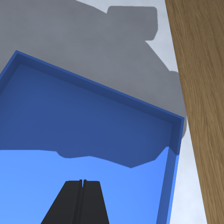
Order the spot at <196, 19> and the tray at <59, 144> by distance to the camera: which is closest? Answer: the tray at <59, 144>
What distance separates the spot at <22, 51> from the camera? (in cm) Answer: 26.7 centimetres
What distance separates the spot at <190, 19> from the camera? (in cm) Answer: 183.9 centimetres
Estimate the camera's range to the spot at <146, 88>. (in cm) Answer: 30.0 centimetres
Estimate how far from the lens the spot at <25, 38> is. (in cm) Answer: 27.6 centimetres
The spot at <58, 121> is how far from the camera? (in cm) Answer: 24.1 centimetres
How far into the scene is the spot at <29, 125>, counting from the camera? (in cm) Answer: 23.0 centimetres
